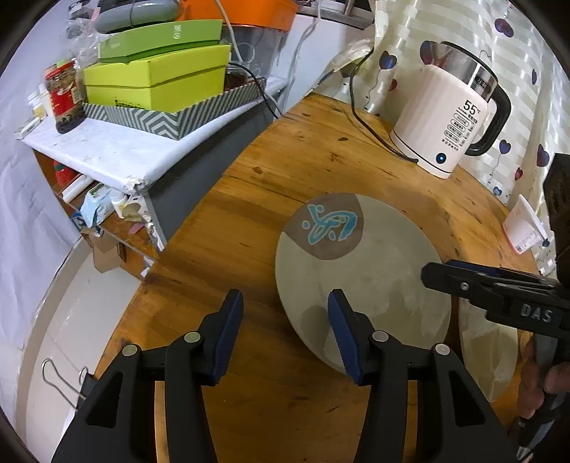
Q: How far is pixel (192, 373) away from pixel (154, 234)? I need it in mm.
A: about 450 mm
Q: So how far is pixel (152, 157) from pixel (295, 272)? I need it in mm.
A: about 195 mm
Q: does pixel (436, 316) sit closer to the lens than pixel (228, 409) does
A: nope
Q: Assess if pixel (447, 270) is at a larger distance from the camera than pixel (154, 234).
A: nope
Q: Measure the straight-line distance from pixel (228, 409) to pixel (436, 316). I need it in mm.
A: about 158 mm
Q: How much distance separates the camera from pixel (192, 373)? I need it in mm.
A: about 58 mm
